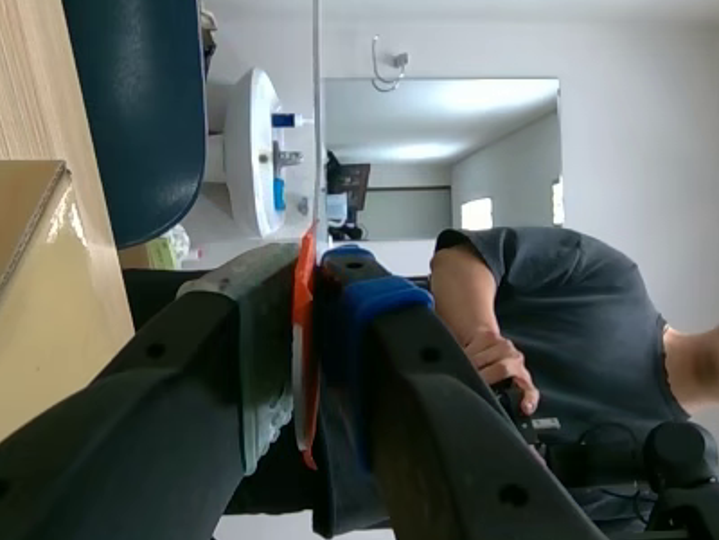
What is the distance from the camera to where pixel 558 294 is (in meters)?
1.112

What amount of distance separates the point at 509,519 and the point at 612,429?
41.80 inches

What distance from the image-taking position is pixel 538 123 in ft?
9.158

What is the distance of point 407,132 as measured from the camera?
121.08 inches

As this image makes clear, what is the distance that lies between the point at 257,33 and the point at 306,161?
0.510 metres

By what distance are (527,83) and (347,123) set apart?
770 millimetres

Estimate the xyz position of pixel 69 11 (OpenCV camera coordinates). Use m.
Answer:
(-0.203, -0.181, 0.491)

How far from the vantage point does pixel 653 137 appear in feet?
8.626

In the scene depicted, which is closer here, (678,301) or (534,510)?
(534,510)

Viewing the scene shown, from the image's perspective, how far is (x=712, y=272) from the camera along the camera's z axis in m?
2.622

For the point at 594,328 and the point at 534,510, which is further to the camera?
the point at 594,328

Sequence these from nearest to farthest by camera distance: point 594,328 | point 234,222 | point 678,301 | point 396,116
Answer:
point 594,328 → point 234,222 → point 678,301 → point 396,116

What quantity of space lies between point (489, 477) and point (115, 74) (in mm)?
532

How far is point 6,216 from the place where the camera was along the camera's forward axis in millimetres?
164

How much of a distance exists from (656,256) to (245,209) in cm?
154.0

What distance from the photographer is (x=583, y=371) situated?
106.9 centimetres

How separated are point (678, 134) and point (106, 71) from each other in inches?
100.64

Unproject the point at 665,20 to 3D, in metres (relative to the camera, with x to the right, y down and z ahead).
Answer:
(1.166, -0.948, 2.606)

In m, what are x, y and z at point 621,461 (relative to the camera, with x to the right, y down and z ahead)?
(0.377, 0.276, 1.006)

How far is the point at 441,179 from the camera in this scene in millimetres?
3320

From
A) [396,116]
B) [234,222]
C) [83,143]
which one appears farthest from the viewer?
[396,116]

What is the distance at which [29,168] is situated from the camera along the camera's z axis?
0.180 metres

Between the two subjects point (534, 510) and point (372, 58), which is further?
point (372, 58)
